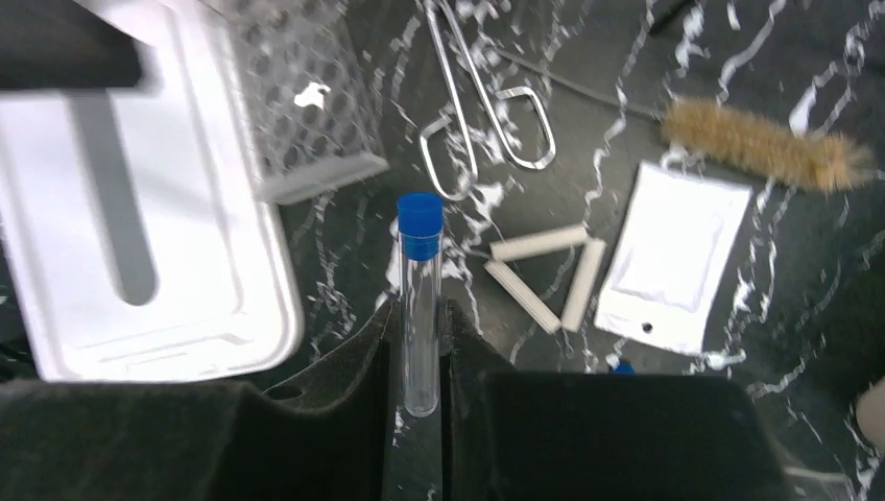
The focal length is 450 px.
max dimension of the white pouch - 10 cm.
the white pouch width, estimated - 6 cm.
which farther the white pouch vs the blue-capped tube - The white pouch.
